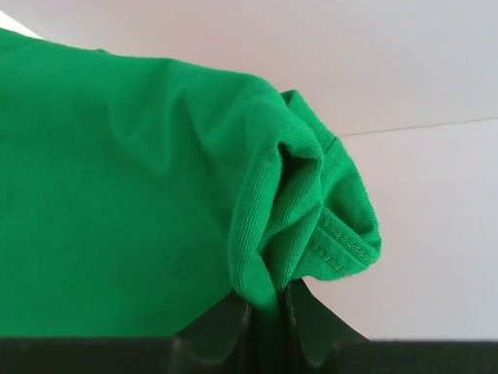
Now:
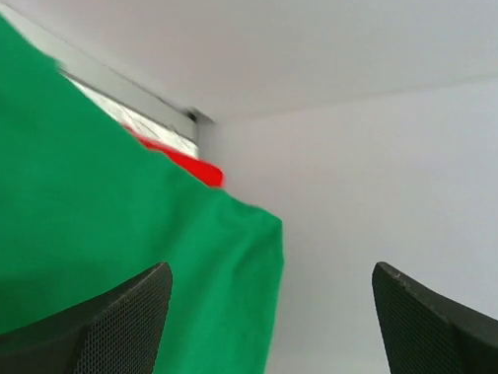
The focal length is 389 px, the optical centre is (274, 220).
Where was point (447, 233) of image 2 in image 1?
[392, 247]
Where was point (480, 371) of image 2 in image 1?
on the gripper
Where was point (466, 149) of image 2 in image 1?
[413, 182]
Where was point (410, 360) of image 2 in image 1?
on the gripper
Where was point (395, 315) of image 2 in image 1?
on the gripper
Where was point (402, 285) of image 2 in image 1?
on the gripper
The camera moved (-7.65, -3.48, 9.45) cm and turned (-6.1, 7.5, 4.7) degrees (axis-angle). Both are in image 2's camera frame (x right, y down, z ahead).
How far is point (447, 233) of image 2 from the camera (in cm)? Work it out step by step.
In image 1: (392, 247)
Lens distortion: small
Without the rotation = (392, 247) rotated by (6.1, -7.5, -4.7) degrees = (338, 198)
Parallax in x = 338 − 447 = -109 px
Pixels from centre = 338 − 274 = 64 px
Depth = (focal length × move right − pixels from centre × move ahead) / parallax = (389 × (-7.65) − 64 × 9.45) / (-109) = (-2975.85 − 604.8) / (-109) = -3580.65 / (-109) = 32.9 cm
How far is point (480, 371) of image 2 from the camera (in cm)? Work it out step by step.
In image 1: it moves with the camera, so can't triangulate
Depth by eye ≈ 7.1 cm
